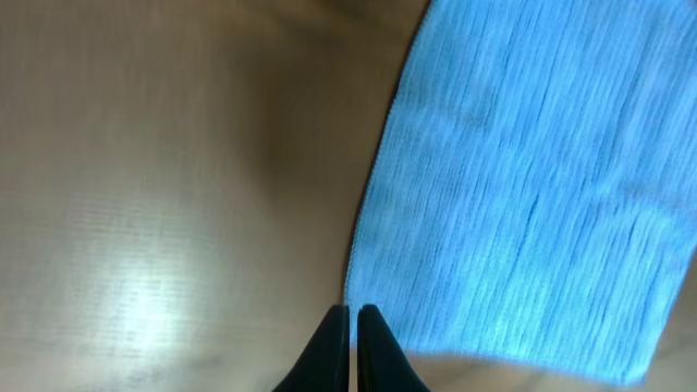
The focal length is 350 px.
What's the distance to the point at (473, 71) from the camera position?
(A) 21.8 cm
(B) 35.0 cm
A
what is distance between the point at (339, 92) and the point at (75, 299)
(A) 28.7 cm
(B) 16.9 cm
B
In three-dimensional space, how far apart are the point at (473, 71) and the point at (435, 200)?
(A) 15.7 cm
(B) 55.3 cm
(C) 8.4 cm
(D) 29.4 cm
C
Given the point at (339, 92) and the point at (538, 151), return the one closer to the camera.
(A) the point at (538, 151)
(B) the point at (339, 92)
B
Measure the point at (196, 311) to the point at (353, 272), straight line.
(A) 15.1 cm
(B) 8.9 cm
B
The point at (196, 311) or the point at (435, 200), farther from camera?
(A) the point at (435, 200)
(B) the point at (196, 311)
A
What's the distance from my viewpoint to the point at (75, 299)?
(A) 11.1 cm
(B) 17.1 cm
(C) 40.1 cm
(D) 26.2 cm
B
